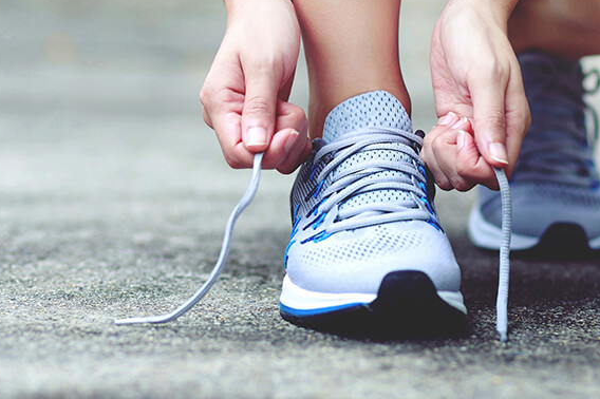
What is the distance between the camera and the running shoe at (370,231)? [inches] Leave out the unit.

34.1

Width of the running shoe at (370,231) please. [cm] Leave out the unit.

8.5

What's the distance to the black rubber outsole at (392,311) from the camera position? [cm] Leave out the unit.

82.4

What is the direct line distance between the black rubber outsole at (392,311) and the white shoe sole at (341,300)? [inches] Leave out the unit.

1.2

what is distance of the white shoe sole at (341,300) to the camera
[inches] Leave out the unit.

33.0

